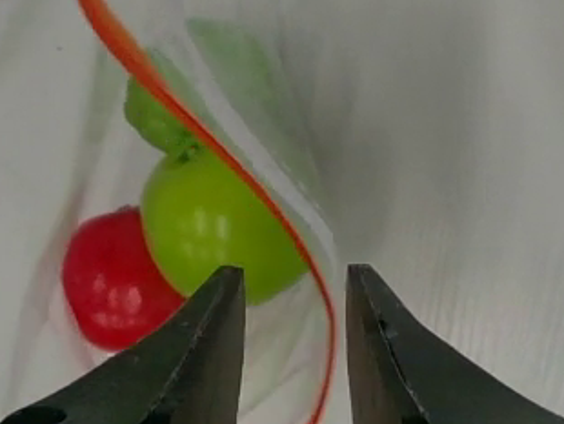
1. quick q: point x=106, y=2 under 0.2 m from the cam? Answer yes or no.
No.
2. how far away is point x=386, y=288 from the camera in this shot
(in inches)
Approximately 4.9 in.
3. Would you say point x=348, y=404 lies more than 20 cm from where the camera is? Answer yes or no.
Yes.
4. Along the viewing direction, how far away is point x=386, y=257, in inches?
Approximately 14.4 in.
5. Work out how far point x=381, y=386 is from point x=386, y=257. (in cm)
Approximately 27.6 cm.
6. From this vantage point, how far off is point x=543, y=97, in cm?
Approximately 33.6 cm.
